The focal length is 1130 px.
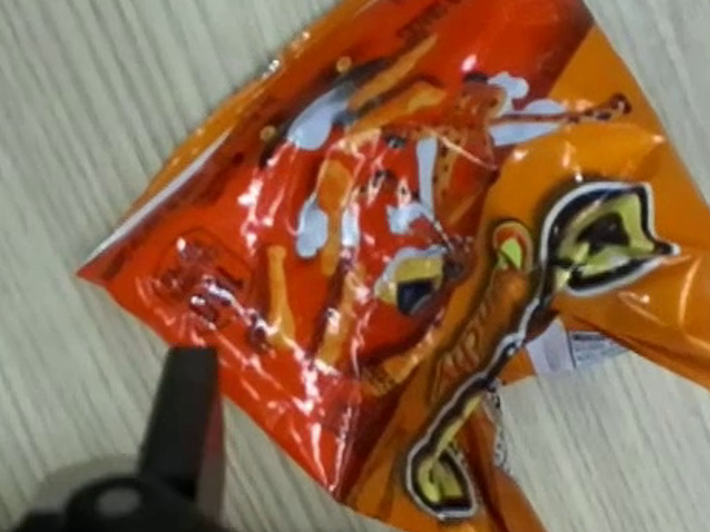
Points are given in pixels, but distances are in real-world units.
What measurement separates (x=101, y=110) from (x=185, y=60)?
21 millimetres

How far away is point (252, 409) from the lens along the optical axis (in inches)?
9.07

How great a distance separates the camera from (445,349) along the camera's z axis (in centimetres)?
21.6

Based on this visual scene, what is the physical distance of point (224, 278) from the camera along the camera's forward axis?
22.6 cm

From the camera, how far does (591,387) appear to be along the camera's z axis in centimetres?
27.1

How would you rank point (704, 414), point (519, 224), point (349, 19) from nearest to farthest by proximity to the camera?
1. point (519, 224)
2. point (349, 19)
3. point (704, 414)

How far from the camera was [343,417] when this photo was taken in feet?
0.74

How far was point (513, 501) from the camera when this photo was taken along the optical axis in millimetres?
227

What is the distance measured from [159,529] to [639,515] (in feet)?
0.64

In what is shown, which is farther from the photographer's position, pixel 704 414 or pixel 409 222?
pixel 704 414

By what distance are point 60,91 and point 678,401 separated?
161 millimetres

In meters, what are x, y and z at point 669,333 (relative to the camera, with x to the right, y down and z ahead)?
(0.057, 0.012, 0.209)

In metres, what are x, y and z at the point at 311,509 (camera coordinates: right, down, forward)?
(-0.011, 0.057, 0.266)

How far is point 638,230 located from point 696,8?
72mm

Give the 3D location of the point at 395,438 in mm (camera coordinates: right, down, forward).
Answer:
(8, 33, 218)

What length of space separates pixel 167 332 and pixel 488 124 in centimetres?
7.8

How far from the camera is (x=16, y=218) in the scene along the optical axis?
24.0cm

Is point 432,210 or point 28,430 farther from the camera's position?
point 28,430

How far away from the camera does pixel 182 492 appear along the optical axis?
0.12 m

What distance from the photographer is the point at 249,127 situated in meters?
0.23

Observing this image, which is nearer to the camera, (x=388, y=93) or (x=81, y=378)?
(x=388, y=93)

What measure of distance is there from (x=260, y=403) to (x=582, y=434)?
87 millimetres

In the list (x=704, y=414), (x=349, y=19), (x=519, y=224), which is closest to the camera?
(x=519, y=224)
